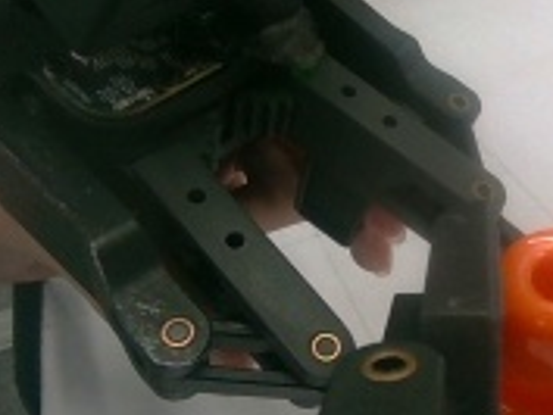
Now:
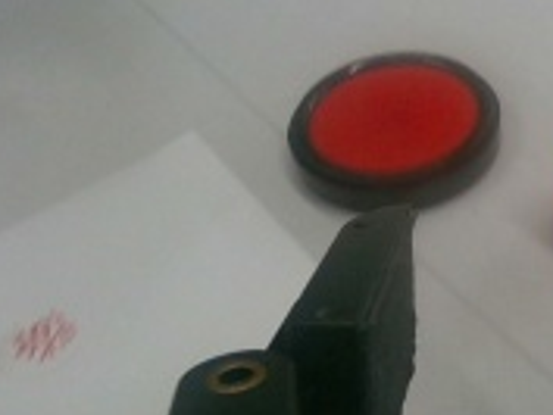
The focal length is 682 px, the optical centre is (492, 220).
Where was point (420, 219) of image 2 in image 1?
out of view
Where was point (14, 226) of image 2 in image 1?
hidden
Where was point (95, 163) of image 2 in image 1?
hidden
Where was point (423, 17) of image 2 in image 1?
out of view
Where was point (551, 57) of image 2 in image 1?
out of view
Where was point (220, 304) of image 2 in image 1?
out of view
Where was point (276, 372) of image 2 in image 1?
on the gripper
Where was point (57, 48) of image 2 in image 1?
hidden
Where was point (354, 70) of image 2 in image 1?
out of view
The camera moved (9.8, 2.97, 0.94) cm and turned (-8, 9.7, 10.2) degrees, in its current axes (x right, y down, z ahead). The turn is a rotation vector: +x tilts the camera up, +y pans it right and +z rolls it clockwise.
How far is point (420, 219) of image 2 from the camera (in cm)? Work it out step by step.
Same point in image 1: out of view, so can't triangulate
Estimated depth ≈ 20.7 cm
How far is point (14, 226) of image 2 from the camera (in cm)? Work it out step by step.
Same point in image 1: hidden, so can't triangulate
Estimated depth ≈ 21.6 cm
